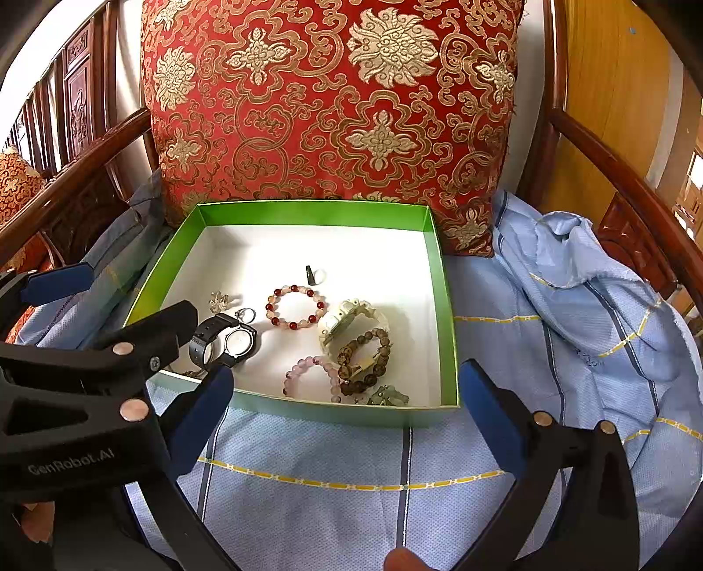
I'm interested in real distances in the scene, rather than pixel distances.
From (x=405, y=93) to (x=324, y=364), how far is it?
0.798 feet

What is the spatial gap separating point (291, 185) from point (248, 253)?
111mm

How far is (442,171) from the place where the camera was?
234 mm

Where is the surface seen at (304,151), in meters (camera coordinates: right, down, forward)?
(-0.042, -0.129, 0.236)

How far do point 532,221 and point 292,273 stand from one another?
0.34m

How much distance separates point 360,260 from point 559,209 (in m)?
0.39

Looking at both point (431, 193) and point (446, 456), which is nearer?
point (446, 456)

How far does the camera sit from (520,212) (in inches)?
12.77

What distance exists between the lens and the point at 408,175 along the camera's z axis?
242mm

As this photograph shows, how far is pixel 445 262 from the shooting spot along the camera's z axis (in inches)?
12.56

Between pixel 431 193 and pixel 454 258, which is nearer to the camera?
pixel 431 193

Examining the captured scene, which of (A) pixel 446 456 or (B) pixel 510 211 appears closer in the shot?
(A) pixel 446 456

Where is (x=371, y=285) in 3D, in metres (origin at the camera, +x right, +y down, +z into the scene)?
(0.025, -0.001, 0.292)

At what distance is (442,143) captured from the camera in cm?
21.5

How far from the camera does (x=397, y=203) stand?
0.27 m

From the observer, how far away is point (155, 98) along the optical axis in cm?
19.6

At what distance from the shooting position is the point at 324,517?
15.2 cm

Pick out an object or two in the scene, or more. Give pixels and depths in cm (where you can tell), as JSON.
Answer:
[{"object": "black watch", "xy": [224, 343], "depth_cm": 25.0}, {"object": "red-and-pink bead bracelet", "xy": [295, 308]}, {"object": "green box", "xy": [445, 308], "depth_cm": 20.0}, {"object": "blue cloth", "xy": [571, 286], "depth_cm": 22.4}, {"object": "cream watch", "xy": [347, 323], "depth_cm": 24.1}, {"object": "brown bead bracelet", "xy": [365, 363]}]
